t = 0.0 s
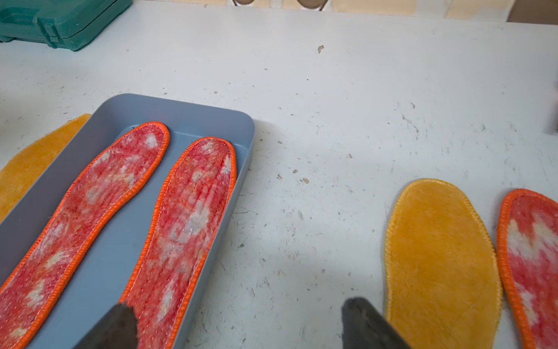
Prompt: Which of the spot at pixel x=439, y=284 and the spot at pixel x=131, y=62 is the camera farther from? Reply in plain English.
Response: That's the spot at pixel x=131, y=62.

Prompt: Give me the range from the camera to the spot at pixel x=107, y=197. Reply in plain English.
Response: It's roughly 27.1 cm from the lens.

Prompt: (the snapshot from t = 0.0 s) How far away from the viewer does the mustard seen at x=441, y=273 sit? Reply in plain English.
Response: 24.8 cm.

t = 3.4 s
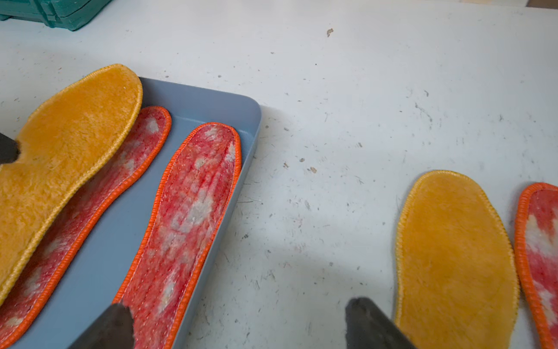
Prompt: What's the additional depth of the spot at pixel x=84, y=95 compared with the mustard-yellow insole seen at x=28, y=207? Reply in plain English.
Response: by 5.3 cm

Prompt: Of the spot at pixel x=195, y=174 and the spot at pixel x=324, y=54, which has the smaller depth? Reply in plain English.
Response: That would be the spot at pixel x=195, y=174.

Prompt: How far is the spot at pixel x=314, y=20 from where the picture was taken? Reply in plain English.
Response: Estimated at 44.0 cm.

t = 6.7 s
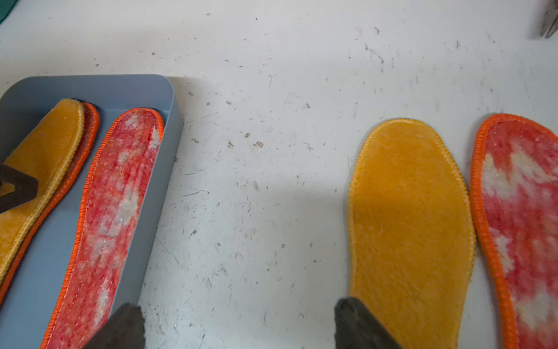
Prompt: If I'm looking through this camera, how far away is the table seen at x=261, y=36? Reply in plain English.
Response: Maybe 31.3 cm.

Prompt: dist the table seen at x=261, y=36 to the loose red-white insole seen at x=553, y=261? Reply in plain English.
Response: About 28.4 cm apart.

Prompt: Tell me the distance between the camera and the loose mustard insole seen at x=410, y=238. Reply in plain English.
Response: About 21.5 cm.

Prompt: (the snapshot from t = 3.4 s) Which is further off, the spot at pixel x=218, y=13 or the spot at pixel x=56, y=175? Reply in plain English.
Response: Farther: the spot at pixel x=218, y=13

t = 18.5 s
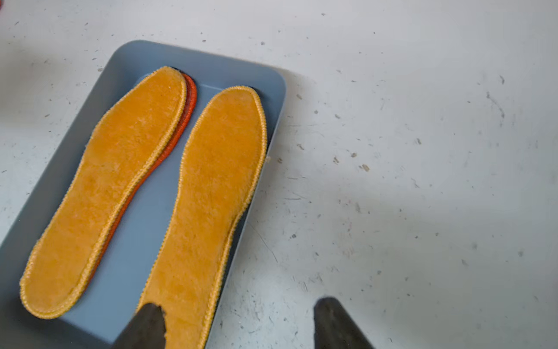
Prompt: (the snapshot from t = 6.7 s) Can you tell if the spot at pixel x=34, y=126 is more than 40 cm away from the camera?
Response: No

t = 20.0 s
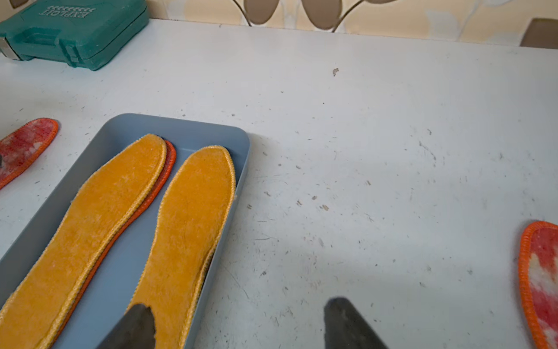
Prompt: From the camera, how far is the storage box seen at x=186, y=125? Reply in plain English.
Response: It's 32.8 cm away.

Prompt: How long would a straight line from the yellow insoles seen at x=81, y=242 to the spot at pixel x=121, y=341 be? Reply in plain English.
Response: Straight line: 24.1 cm.

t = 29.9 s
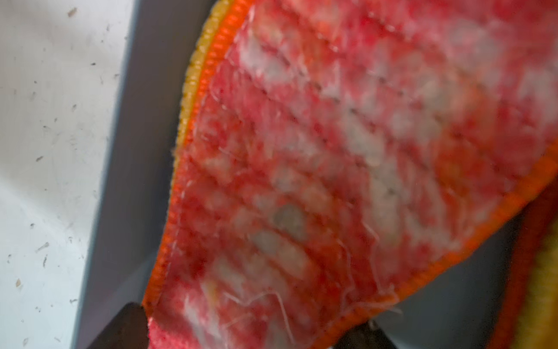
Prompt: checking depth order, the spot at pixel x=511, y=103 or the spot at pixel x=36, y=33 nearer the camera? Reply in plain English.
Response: The spot at pixel x=511, y=103, I think.

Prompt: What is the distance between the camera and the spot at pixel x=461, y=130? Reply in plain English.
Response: Estimated at 7.7 cm.

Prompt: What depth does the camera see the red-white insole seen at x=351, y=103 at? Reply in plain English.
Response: Roughly 7.8 cm from the viewpoint.

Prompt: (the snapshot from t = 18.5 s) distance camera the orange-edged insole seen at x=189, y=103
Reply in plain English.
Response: It's roughly 28.8 cm from the lens.

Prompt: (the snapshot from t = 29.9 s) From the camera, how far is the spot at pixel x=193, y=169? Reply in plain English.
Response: Roughly 9.0 cm from the viewpoint.

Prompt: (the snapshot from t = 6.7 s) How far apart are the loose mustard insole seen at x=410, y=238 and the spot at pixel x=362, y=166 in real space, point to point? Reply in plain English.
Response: They're about 5.7 cm apart.

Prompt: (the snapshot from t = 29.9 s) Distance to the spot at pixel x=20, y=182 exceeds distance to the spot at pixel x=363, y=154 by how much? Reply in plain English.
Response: 4.7 cm, approximately.

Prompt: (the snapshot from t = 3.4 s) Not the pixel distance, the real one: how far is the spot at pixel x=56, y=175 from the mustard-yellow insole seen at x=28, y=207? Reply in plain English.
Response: It's about 3.3 cm.

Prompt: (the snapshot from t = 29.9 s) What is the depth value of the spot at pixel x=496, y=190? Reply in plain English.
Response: It's 8.2 cm away.

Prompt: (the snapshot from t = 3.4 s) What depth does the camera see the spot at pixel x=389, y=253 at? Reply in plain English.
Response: About 24.8 cm.

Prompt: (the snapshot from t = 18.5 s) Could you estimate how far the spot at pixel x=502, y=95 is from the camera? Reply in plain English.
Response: It's roughly 31.3 cm from the lens.

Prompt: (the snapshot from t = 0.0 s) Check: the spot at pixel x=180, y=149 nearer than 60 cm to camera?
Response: Yes

